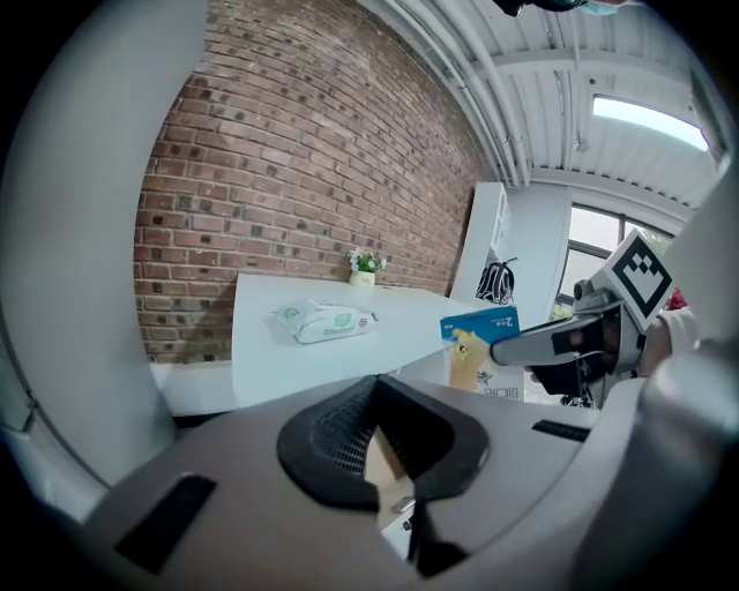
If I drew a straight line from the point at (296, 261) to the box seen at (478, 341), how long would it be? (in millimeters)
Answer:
Just about 718 mm.
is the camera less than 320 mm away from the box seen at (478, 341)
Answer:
Yes
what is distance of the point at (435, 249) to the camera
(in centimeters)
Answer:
Close to 138.1 cm.
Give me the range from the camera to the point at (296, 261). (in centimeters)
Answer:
Maybe 70.4 cm.
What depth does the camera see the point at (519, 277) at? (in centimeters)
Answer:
Roughly 212.1 cm.
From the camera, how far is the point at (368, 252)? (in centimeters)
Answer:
87.2 cm, roughly.
